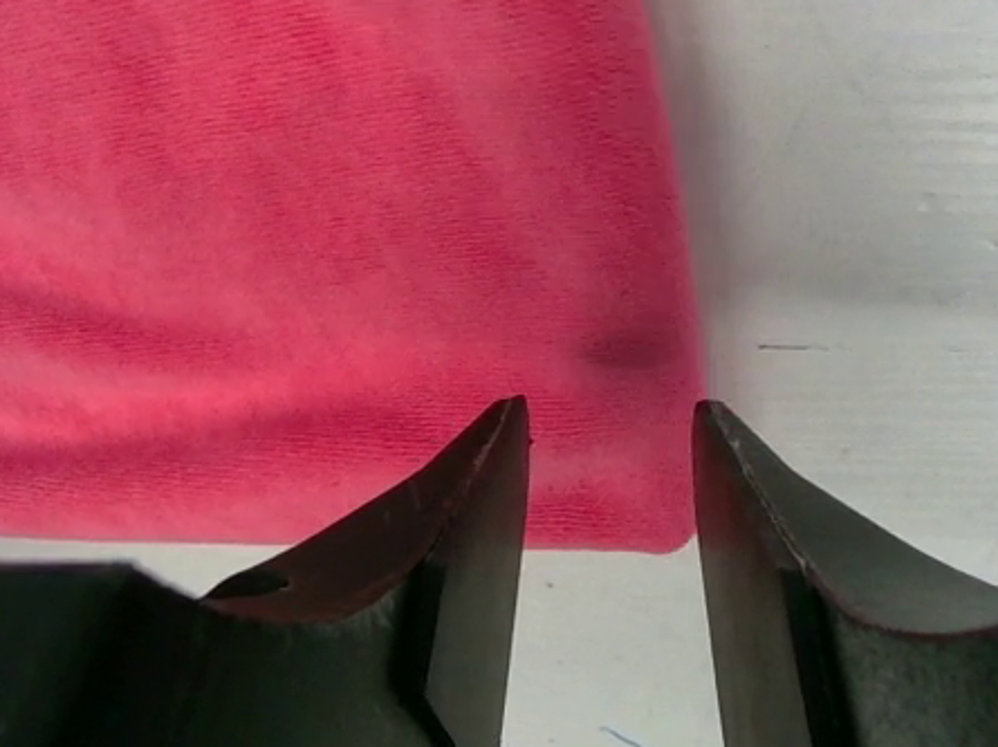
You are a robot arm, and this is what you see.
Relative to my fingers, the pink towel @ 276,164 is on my left.
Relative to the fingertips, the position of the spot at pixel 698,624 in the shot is lower.
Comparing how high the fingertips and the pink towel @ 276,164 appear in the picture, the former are lower.
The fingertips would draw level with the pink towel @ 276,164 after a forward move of 4 centimeters.
